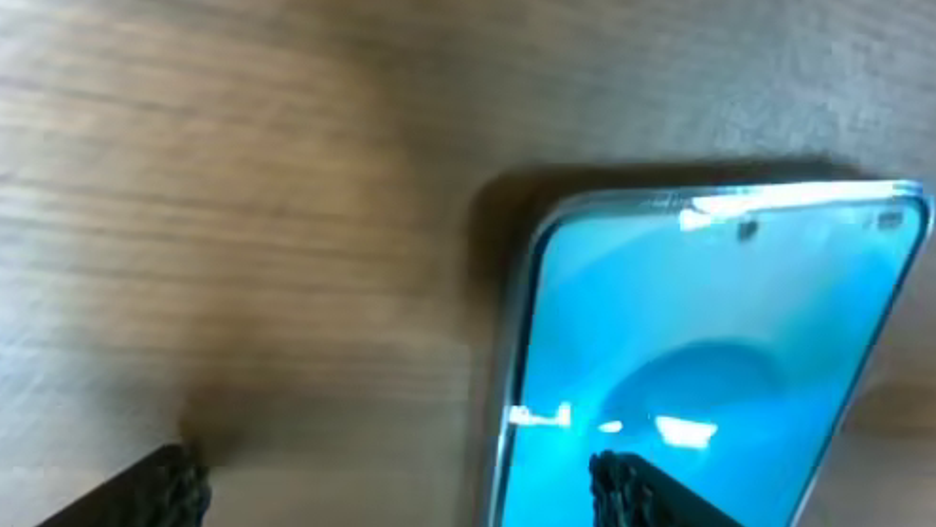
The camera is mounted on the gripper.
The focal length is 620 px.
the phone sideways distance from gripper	right: 4.7 cm
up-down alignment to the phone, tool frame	up: 2.5 cm
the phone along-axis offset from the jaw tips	1.4 cm
